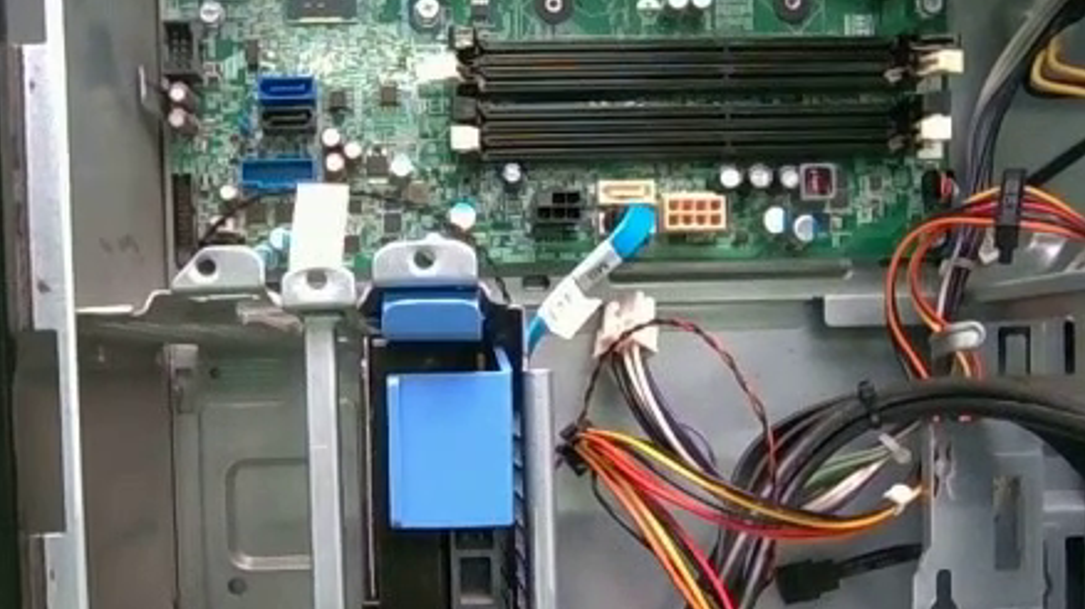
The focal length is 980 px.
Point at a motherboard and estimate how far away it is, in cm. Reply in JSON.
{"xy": [509, 18], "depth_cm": 30.2}
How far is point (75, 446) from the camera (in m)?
0.155
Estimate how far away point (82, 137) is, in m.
0.236
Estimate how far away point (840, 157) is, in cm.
30.7
